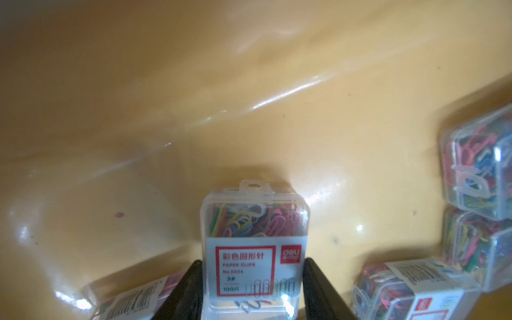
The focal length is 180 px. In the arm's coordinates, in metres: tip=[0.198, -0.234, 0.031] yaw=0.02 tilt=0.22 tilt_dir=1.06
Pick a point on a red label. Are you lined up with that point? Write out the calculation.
Red label: pixel (290, 251)
Spot straight below the gripper: (252, 264)
Gap right in the picture ~ 0.016 m
Gap up in the picture ~ 0.016 m
Picture right, in the arm's axes = (cos(yaw), sin(yaw)) = (cos(0.02), sin(0.02)) = (1.000, 0.020)
Picture up, in the arm's axes = (-sin(yaw), cos(yaw)) = (-0.020, 1.000)
Move = gap right * picture right + gap up * picture up = 0.016 * (1.000, 0.020) + 0.016 * (-0.020, 1.000) = (0.016, 0.016) m
New position = tip + move = (0.198, -0.234) + (0.016, 0.016) = (0.214, -0.218) m
Length of the move = sqrt(0.016**2 + 0.016**2) = 0.023 m
Lined up (within 0.02 m)? 0.023 >= 0.02, so no
